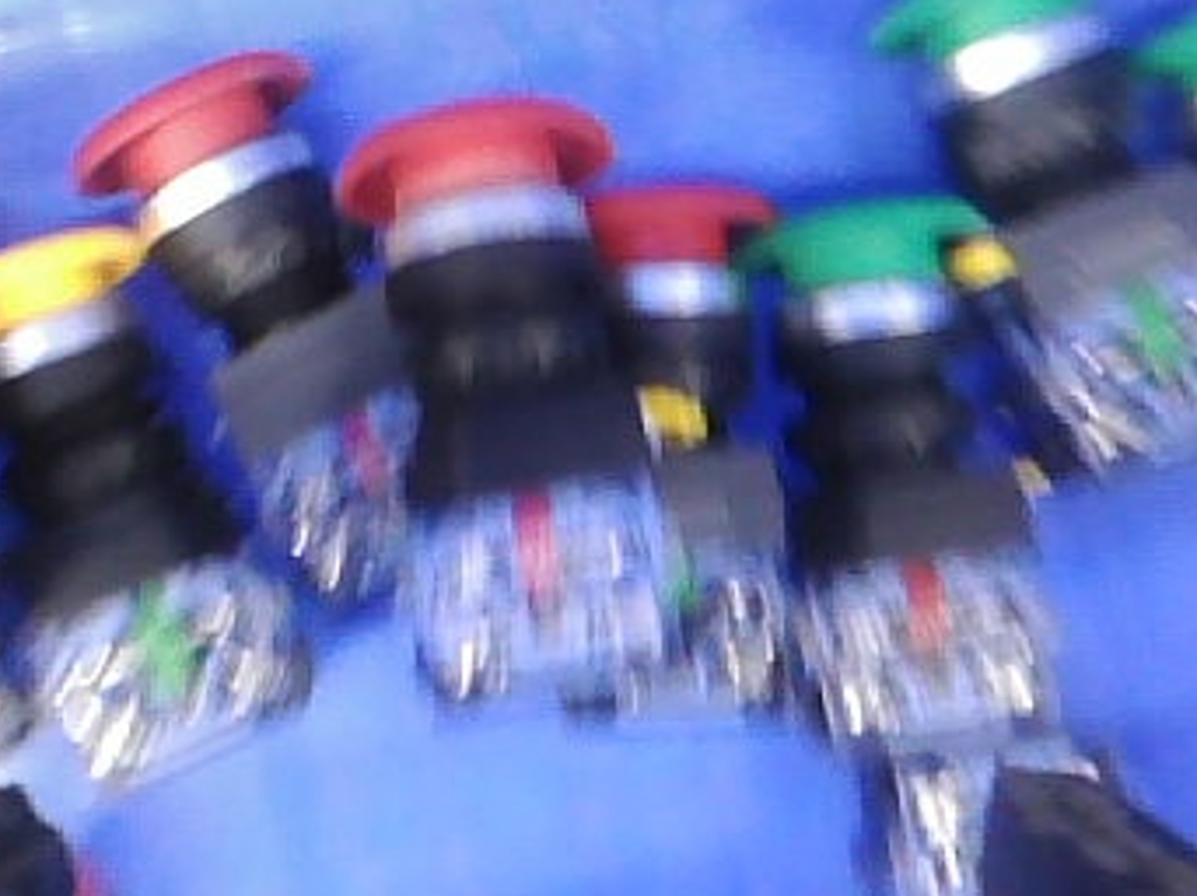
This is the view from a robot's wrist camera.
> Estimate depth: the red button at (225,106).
From the lens, the red button at (225,106) is about 24.2 centimetres away.
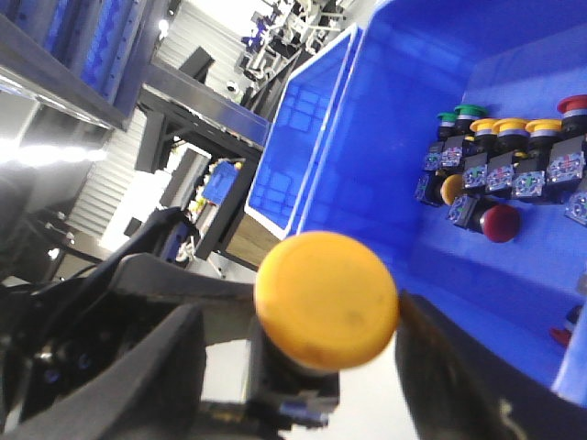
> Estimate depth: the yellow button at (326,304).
From the lens, the yellow button at (326,304) is about 10.9 centimetres away.
